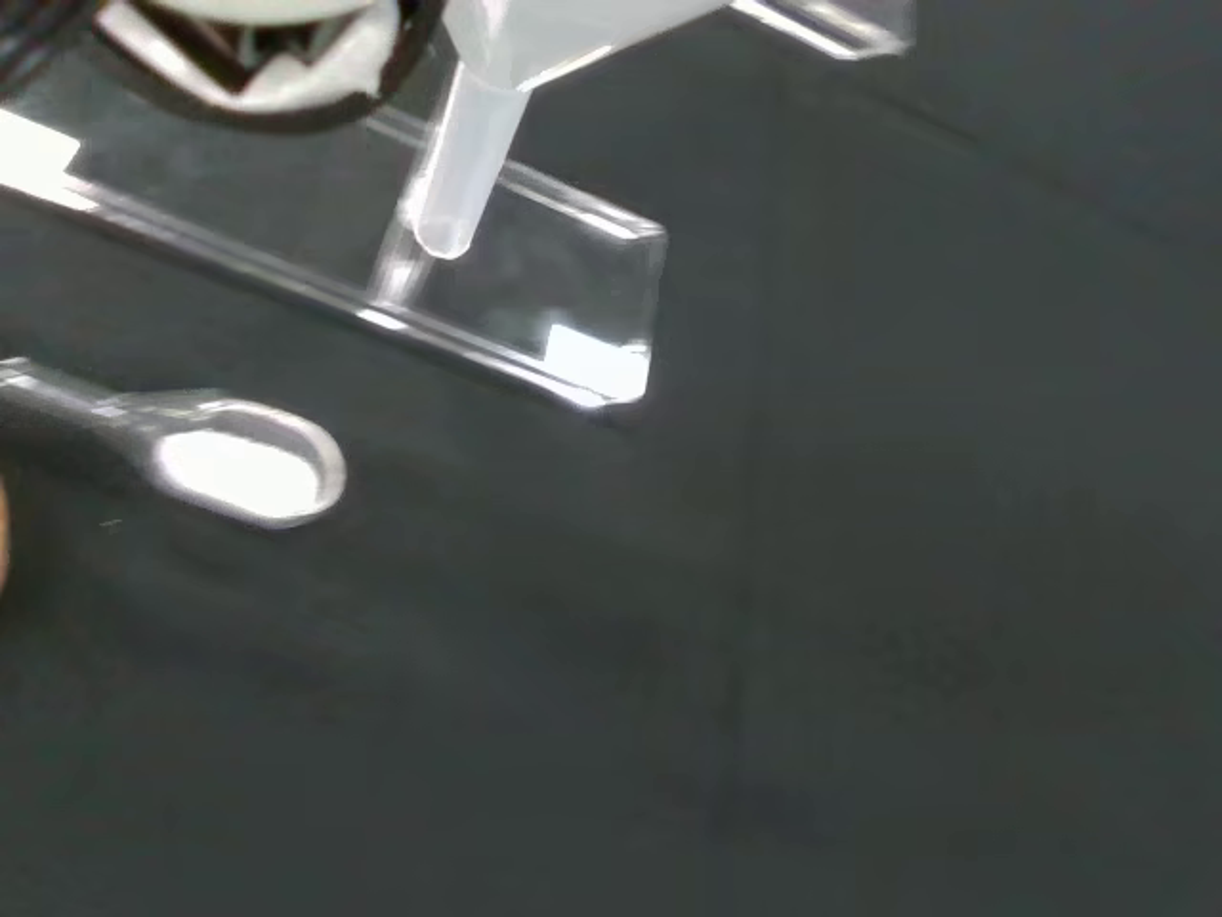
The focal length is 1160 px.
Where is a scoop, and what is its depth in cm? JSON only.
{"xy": [252, 463], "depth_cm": 38.1}
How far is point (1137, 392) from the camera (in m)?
0.62
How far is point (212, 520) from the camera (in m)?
0.38
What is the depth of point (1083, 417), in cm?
58.8
